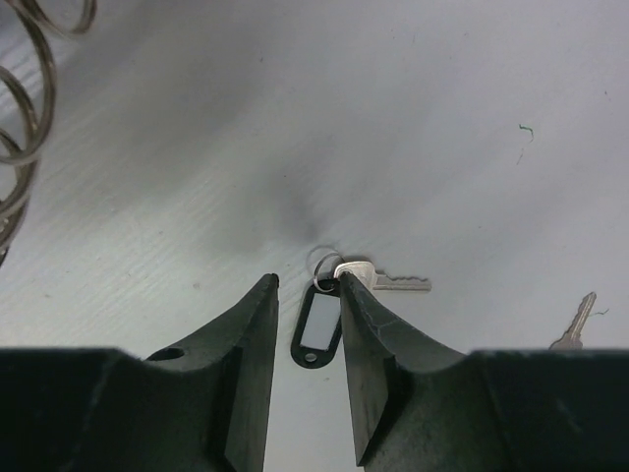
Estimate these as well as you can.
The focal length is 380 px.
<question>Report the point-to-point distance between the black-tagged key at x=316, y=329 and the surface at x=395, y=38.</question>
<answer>5.0 in</answer>
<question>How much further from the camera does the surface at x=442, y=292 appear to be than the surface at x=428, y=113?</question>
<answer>1.5 in</answer>
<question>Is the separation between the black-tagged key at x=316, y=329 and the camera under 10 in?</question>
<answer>yes</answer>
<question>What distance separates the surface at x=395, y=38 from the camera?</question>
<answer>5.5 in</answer>
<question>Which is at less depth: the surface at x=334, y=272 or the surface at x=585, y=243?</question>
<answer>the surface at x=334, y=272</answer>
